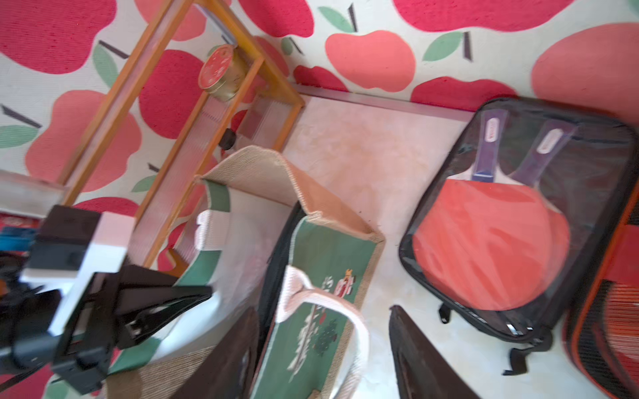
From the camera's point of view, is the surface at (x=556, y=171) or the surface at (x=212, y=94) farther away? surface at (x=212, y=94)
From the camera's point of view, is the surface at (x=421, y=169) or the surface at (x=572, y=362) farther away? surface at (x=421, y=169)
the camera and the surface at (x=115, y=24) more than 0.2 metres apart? Yes.
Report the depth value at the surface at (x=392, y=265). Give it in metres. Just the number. 0.357
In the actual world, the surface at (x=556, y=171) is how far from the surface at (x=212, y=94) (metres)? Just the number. 0.562
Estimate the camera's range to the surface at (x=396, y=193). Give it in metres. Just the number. 0.391
